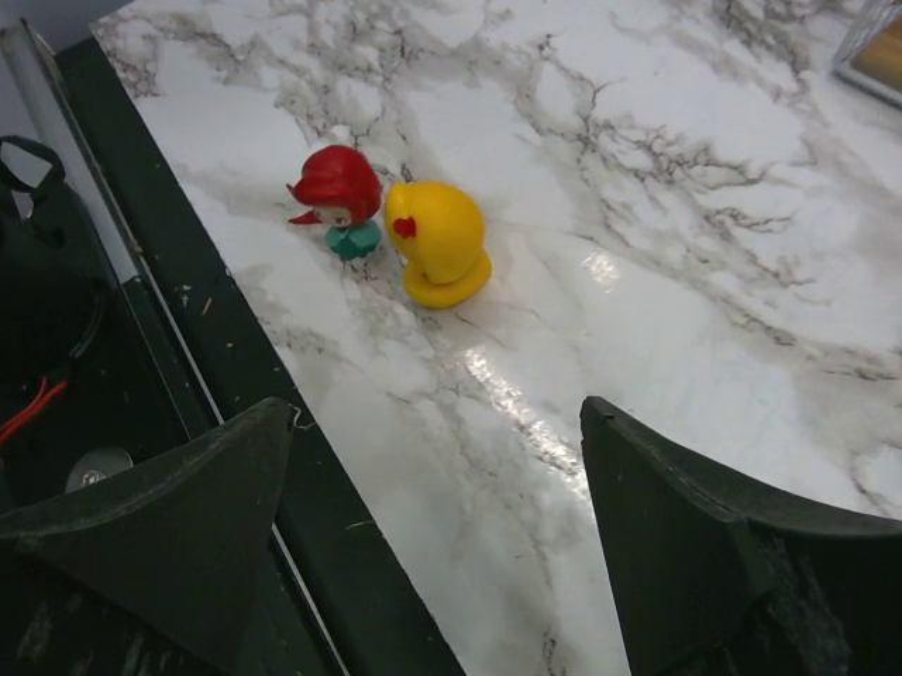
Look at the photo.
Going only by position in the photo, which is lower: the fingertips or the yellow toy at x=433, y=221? the fingertips
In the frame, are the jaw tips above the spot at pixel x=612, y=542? yes
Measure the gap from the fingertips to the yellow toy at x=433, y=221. approx. 0.083 m
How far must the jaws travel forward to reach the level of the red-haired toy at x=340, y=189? approx. 0.110 m
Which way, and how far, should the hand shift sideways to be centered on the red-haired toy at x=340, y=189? 0.039 m left
